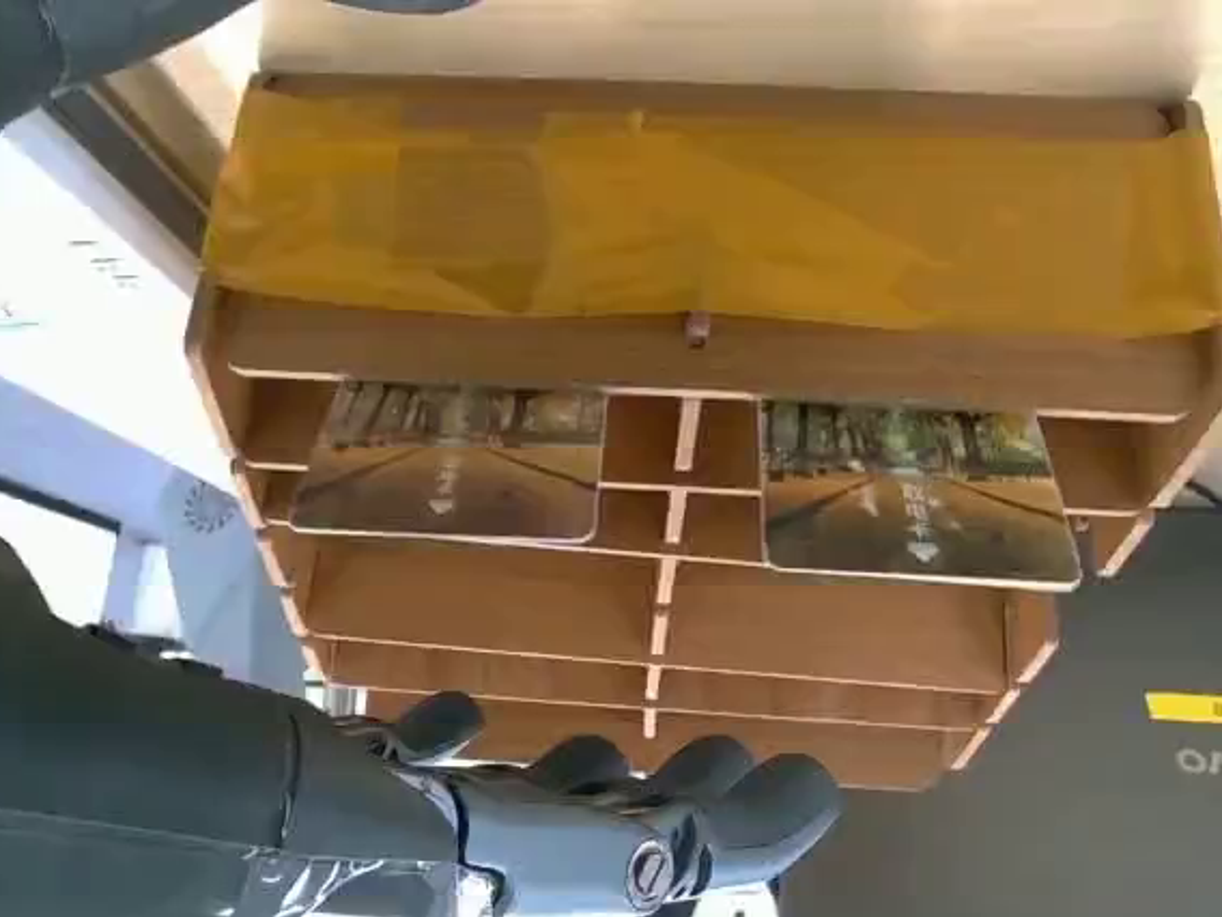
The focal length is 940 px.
So how long's the brown card located at (x=446, y=461) (m)? Use a full sentence.
Answer: The length of the brown card located at (x=446, y=461) is about 0.053 m.
What's the depth to the brown card located at (x=446, y=461) (m)? Use a full sentence.
Answer: From where the picture was taken, the brown card located at (x=446, y=461) is about 0.171 m away.
